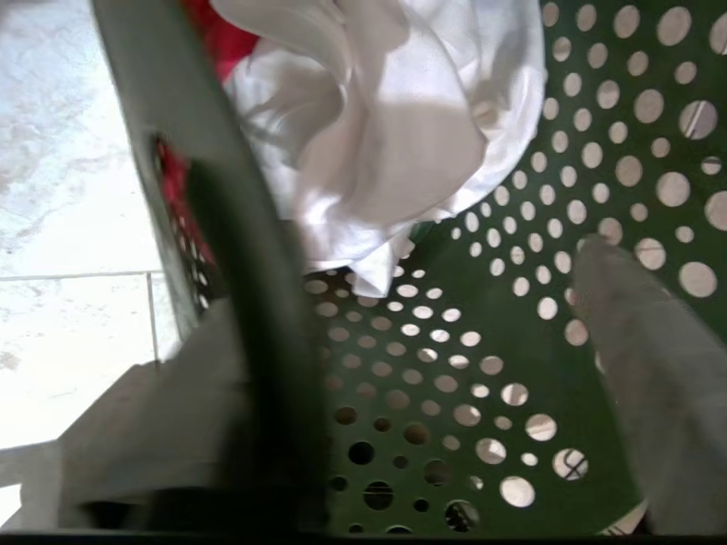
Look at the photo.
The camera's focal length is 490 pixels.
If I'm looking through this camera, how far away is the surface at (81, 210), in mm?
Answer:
409mm
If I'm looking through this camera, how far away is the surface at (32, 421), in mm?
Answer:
488mm
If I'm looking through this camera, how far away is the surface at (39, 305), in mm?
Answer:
437mm
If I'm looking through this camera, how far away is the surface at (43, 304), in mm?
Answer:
438mm
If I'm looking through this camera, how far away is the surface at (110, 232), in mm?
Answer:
426mm
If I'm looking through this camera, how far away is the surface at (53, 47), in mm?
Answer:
349mm
